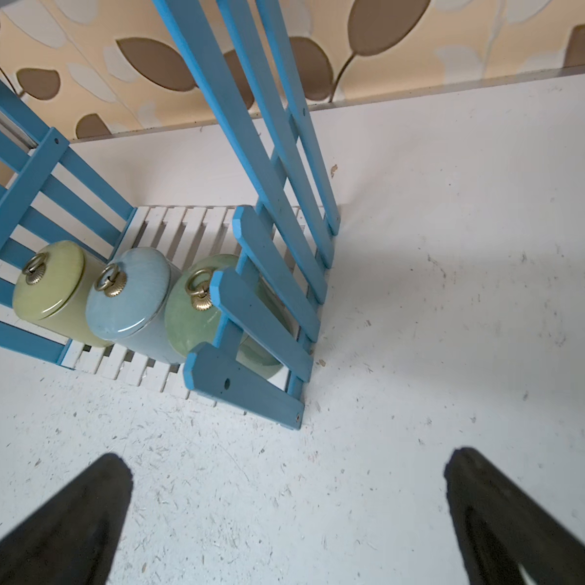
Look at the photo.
Operator: left or right of the gripper, the sage-green canister near (57, 277)?
Robot: left
Operator: Along the gripper's pointing direction, would the sage-green canister near (57, 277) lie beyond a 9 centimetres advance? Return a boolean.
Robot: True
